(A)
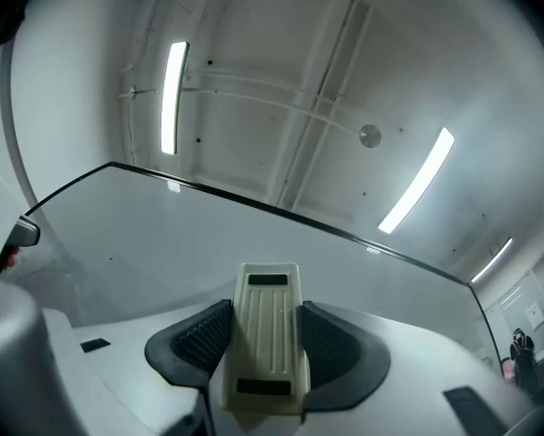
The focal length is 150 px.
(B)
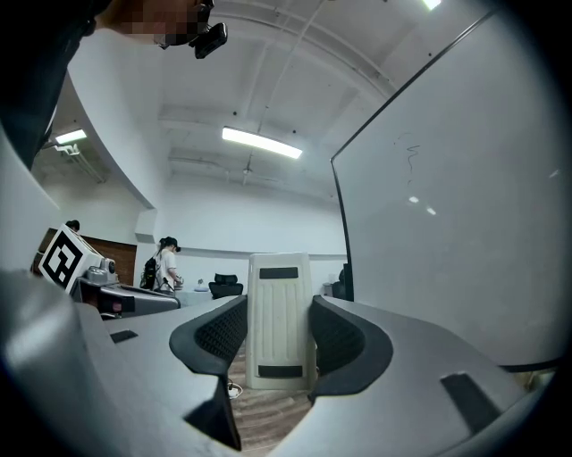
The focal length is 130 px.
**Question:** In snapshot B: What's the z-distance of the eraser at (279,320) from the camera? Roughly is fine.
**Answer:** 8cm

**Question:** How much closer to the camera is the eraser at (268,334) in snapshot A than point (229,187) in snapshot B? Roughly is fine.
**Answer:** 278cm

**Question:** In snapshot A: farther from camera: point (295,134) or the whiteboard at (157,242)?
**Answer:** point (295,134)

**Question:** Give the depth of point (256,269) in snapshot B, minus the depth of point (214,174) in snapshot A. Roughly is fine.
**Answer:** -207cm

